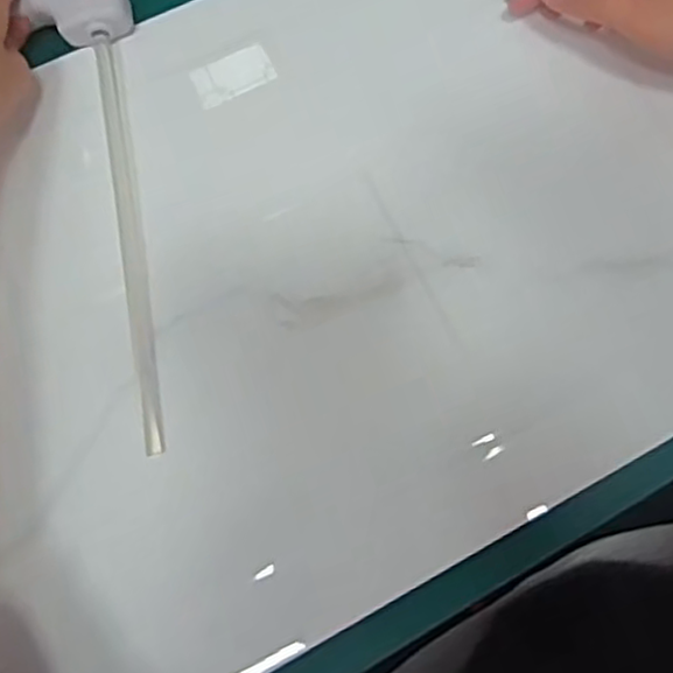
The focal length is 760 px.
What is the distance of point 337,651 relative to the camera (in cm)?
34.3

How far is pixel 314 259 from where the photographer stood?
35.7cm

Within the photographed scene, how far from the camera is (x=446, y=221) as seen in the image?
0.354 m

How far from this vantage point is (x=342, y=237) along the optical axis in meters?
0.357

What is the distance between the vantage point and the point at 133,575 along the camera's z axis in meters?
0.340

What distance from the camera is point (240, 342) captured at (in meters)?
0.354

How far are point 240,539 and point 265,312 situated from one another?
0.095 m

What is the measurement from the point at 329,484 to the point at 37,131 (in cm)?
22.0

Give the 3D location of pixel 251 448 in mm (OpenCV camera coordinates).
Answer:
(-36, 45, 351)

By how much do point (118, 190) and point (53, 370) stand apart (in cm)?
8.5

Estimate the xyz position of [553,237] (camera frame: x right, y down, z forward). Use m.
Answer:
(0.101, -0.047, 0.348)

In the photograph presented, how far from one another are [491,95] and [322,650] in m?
0.257

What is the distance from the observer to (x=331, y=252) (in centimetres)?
35.7

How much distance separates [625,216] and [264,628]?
0.774 feet

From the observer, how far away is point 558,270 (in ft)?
1.137

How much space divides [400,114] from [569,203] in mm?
93

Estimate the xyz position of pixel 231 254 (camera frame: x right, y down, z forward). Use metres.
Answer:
(-0.048, -0.040, 0.359)

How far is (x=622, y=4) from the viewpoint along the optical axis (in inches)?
12.46
